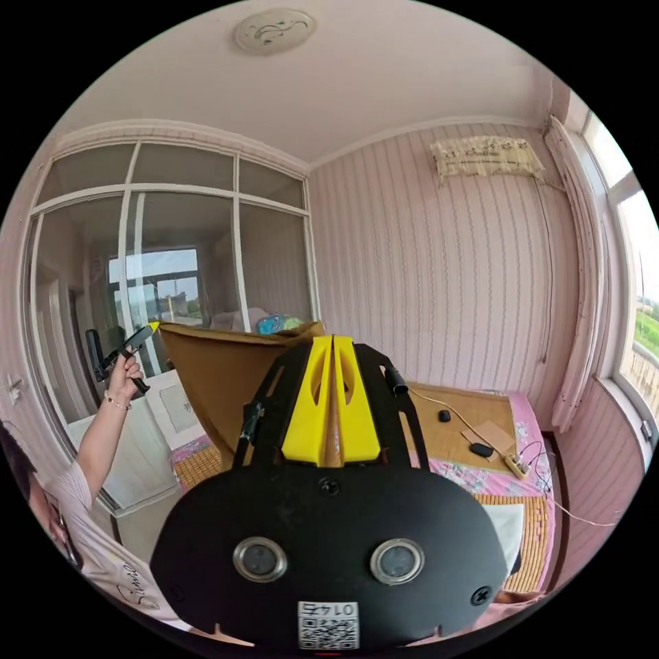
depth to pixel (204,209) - 1.1 metres
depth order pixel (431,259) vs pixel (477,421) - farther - pixel (431,259)
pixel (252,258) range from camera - 1.6 metres
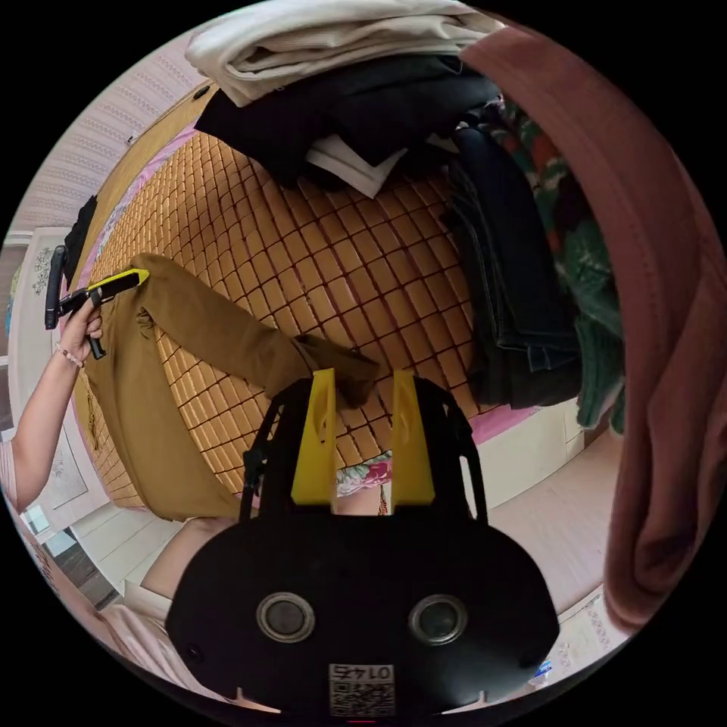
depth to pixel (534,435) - 0.7 metres
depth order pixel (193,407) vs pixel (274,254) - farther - pixel (193,407)
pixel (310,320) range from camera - 0.2 metres
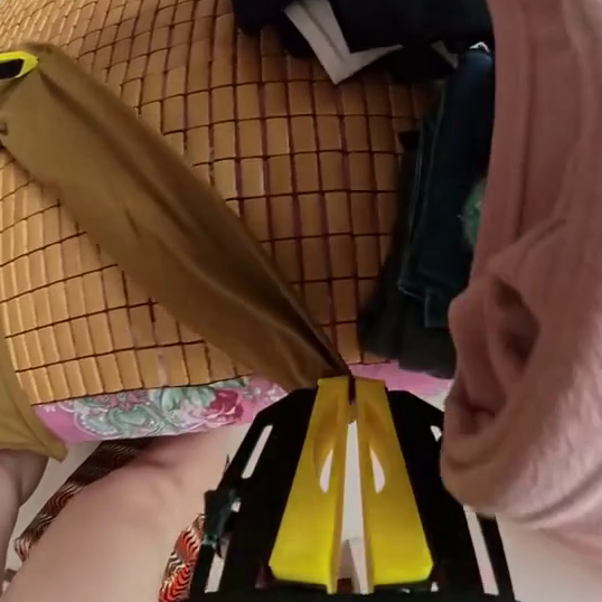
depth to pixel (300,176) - 0.3 metres
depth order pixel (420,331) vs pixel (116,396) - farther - pixel (116,396)
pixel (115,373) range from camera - 0.3 metres
